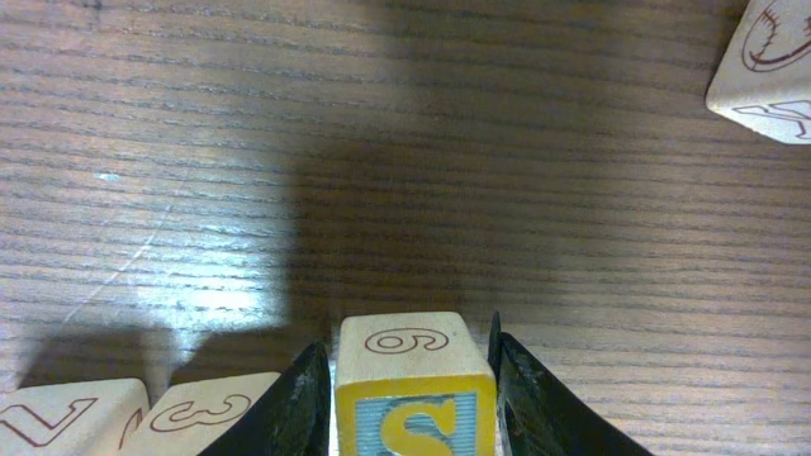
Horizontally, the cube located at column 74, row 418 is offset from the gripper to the left.
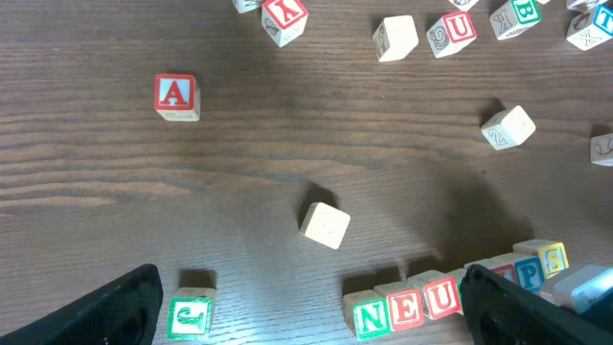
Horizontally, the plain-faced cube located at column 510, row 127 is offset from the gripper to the right.
